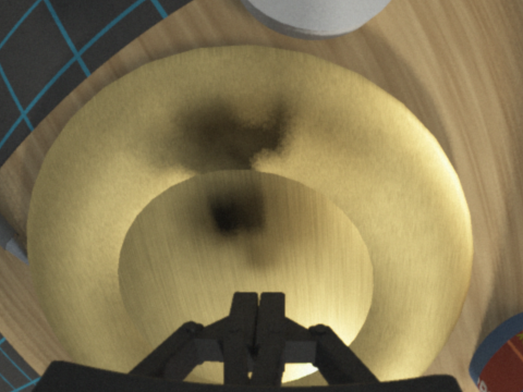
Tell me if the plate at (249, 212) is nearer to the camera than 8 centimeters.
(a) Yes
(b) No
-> (b) No
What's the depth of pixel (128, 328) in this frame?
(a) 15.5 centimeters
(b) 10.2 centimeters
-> (a) 15.5 centimeters
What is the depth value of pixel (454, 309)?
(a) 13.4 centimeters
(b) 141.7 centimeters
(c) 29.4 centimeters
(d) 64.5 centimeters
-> (a) 13.4 centimeters
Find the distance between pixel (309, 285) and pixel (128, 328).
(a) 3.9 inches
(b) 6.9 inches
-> (a) 3.9 inches
